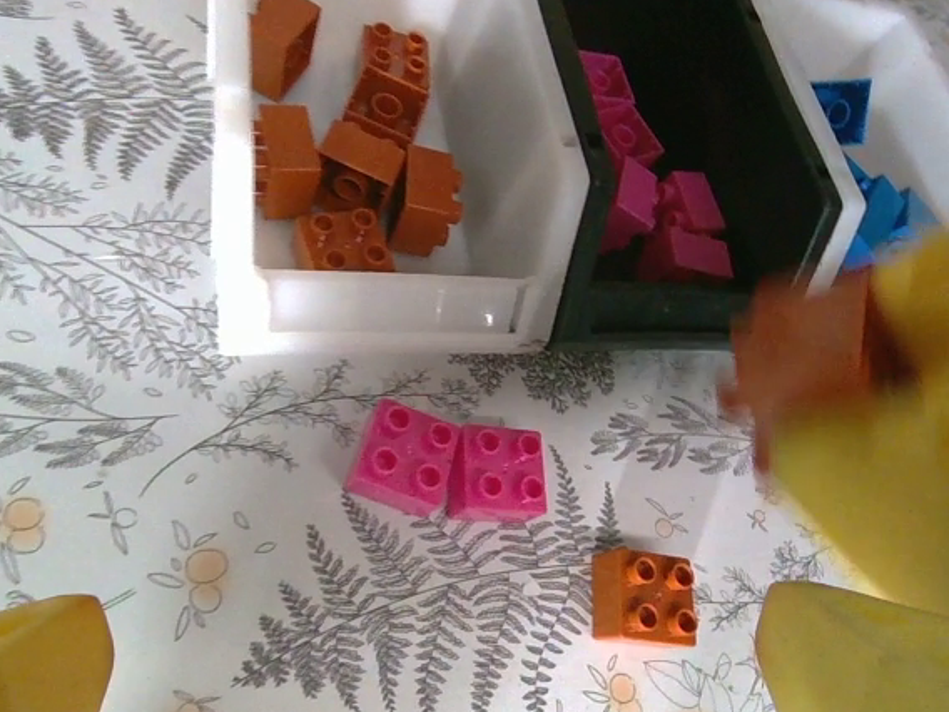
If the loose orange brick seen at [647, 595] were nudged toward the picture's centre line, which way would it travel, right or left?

Left

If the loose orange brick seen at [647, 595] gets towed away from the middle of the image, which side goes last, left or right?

Left

